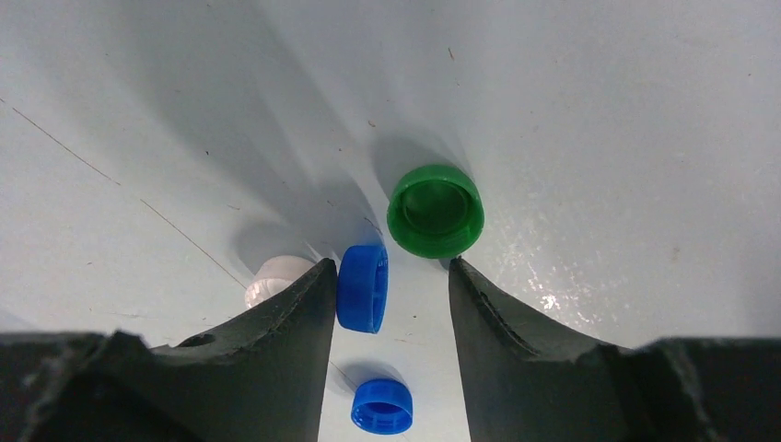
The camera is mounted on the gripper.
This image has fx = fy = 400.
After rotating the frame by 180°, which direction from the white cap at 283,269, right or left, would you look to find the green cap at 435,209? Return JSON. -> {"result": "left"}
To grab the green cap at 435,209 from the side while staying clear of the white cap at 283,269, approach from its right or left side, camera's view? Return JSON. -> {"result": "right"}
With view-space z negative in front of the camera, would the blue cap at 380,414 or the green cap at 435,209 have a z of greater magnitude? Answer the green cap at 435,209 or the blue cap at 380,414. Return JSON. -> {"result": "the blue cap"}
